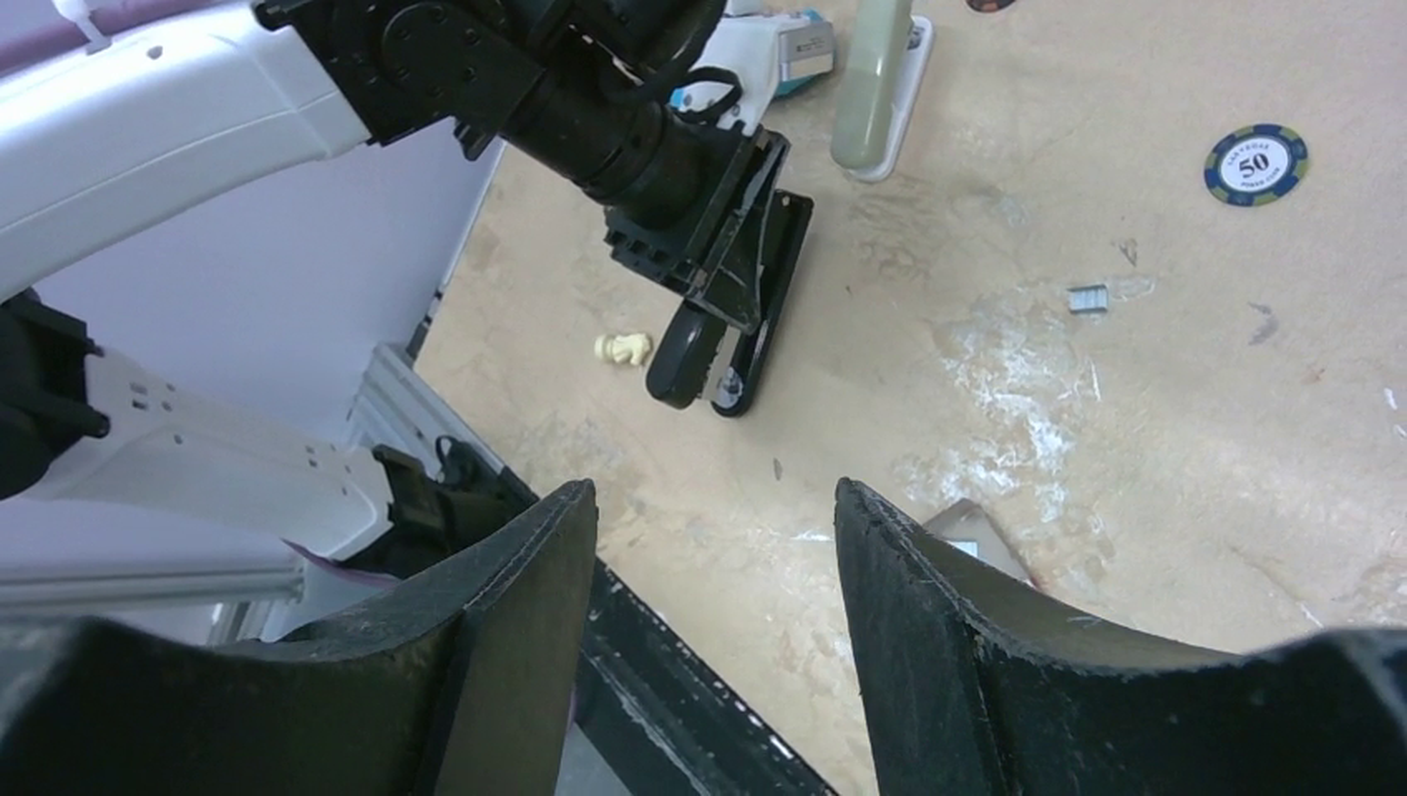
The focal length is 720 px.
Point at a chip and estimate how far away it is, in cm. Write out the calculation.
Position in the image: (1258, 161)
Edge pixels: (1256, 125), (1256, 206)
Apparent span = 206 - 125 = 81 px
Physical span ~ 4.0 cm
Depth = focal length * physical span / apparent span = 720 * 4.0 / 81 = 35.6 cm
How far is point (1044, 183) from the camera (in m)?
0.401
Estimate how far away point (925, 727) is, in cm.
8.6
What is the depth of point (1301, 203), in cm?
33.2
